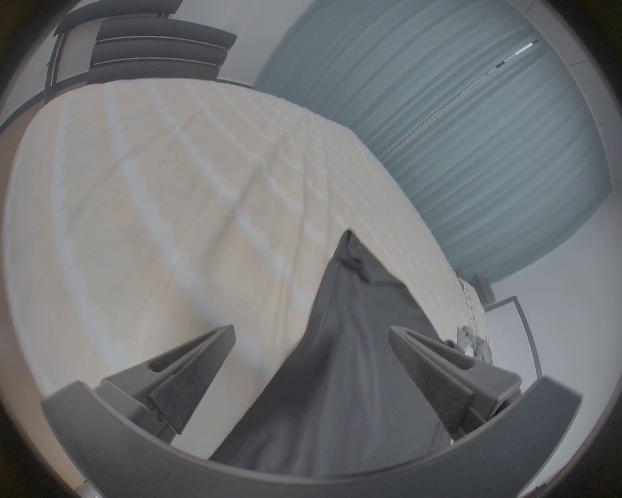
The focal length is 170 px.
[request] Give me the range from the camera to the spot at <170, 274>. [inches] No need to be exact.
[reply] Approximately 4 in
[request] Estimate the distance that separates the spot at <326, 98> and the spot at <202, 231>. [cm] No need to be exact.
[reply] Approximately 175 cm
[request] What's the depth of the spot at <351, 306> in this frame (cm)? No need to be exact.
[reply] Approximately 19 cm
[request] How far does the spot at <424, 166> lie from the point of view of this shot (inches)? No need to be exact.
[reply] Approximately 44 in
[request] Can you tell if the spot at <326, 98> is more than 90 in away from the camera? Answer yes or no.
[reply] No
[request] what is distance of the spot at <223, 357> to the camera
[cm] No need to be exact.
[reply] Approximately 8 cm
